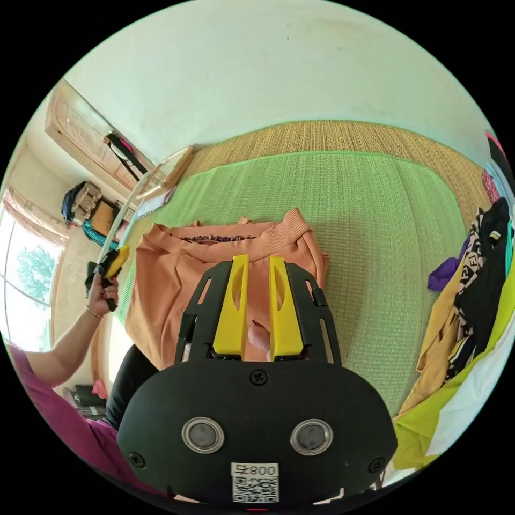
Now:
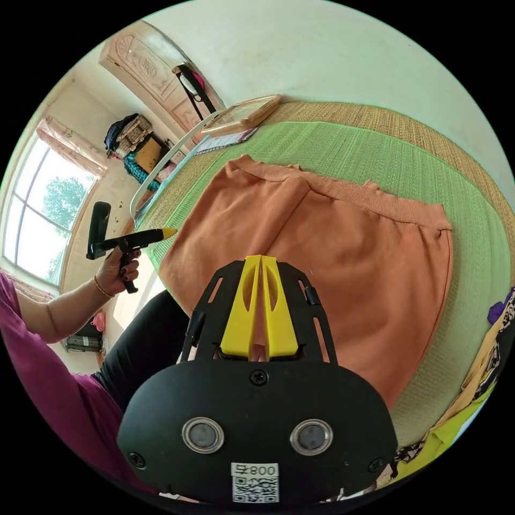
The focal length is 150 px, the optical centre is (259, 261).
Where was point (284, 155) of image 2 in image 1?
[191, 212]
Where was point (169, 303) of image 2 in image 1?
[139, 355]
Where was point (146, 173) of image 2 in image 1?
[104, 236]
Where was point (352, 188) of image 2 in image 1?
[227, 231]
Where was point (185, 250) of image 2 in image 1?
[137, 310]
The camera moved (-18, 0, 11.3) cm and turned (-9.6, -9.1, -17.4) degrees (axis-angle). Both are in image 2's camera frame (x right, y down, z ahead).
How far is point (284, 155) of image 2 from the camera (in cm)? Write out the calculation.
In image 1: (191, 212)
Lens distortion: too large to triangulate
Depth by eye ≈ 40.4 cm
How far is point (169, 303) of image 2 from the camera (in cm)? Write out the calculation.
In image 1: (139, 355)
Lens distortion: too large to triangulate
Depth by eye ≈ 37.7 cm
